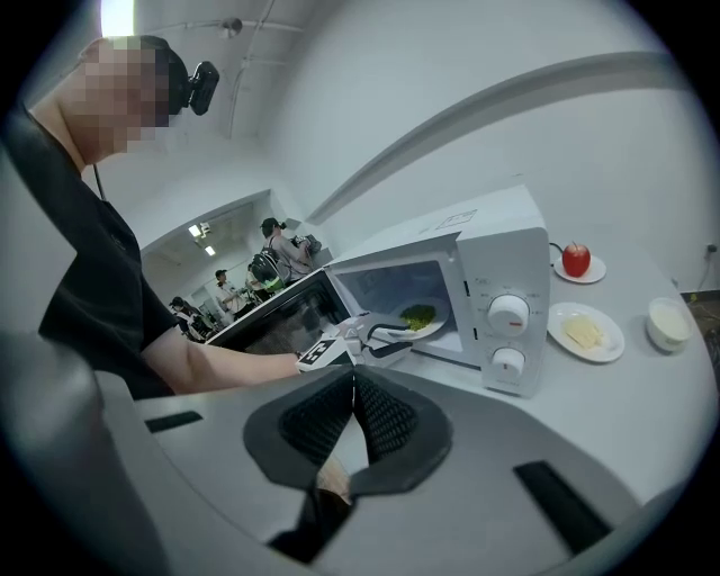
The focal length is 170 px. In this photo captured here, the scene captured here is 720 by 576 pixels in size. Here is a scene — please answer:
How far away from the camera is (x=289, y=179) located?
2.033 m

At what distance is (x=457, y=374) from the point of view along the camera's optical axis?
27.3 cm

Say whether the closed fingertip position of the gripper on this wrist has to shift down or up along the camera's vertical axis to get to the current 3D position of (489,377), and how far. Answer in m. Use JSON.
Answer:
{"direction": "down", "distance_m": 0.084}

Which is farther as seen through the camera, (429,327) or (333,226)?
(333,226)

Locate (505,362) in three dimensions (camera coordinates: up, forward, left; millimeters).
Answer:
(-89, 147, -167)

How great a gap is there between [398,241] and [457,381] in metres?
0.272

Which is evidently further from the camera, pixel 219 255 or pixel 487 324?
pixel 219 255

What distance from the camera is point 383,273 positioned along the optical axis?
582 millimetres

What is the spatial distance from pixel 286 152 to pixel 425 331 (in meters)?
2.523

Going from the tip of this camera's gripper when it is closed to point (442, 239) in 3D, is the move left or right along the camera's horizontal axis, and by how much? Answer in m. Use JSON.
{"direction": "right", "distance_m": 0.105}

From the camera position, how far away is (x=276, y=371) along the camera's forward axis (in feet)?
0.833

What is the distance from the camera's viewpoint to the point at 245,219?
393.1cm

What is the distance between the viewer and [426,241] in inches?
7.86

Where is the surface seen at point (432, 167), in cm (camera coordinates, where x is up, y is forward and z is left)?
(85.1, 102.8, -53.4)

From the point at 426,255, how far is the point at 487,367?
7.12 inches

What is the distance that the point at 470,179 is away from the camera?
0.905m

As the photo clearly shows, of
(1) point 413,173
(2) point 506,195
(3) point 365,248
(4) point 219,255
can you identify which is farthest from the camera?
(4) point 219,255

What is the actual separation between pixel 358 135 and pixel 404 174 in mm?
493

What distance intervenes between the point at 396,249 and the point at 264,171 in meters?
2.828

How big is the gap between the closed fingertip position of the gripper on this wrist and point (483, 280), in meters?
0.146

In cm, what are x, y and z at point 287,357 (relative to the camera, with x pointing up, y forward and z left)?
(-12.9, 27.5, 12.6)

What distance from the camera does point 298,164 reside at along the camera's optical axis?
1.750 metres

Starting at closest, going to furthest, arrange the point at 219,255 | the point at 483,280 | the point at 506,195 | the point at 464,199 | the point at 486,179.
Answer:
the point at 483,280 → the point at 506,195 → the point at 486,179 → the point at 464,199 → the point at 219,255

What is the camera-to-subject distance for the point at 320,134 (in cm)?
130.6

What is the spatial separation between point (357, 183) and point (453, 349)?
172.5 centimetres

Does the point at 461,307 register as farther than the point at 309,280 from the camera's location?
No

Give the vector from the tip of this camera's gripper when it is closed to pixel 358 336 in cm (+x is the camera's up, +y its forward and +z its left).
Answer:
(-2.9, 15.1, -0.6)
